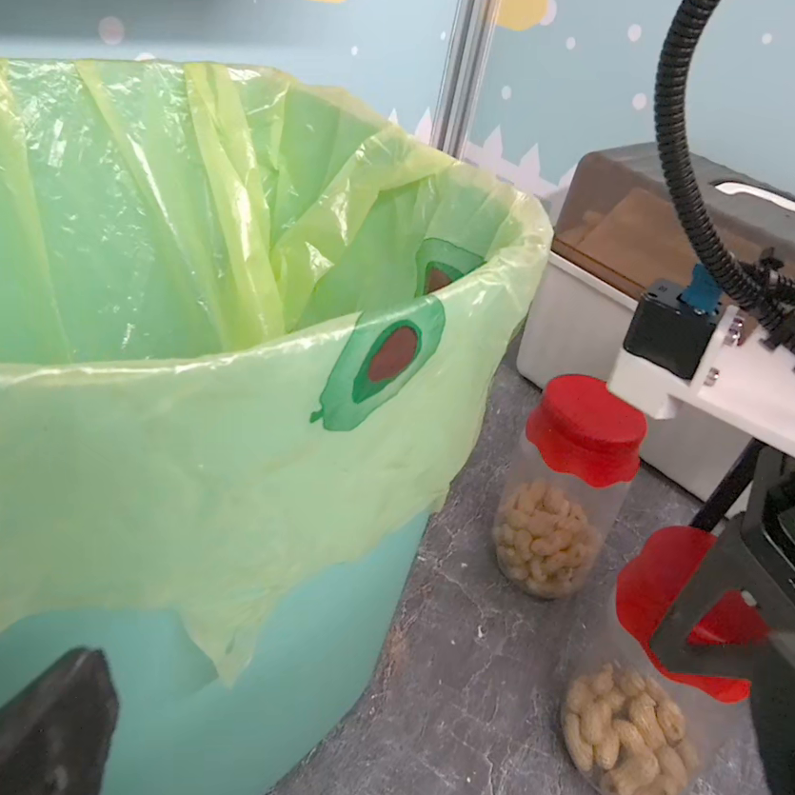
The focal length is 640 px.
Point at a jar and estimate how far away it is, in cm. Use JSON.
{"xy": [572, 472], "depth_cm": 37.7}
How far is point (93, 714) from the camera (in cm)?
9.3
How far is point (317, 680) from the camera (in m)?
0.26
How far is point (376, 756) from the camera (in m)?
0.32
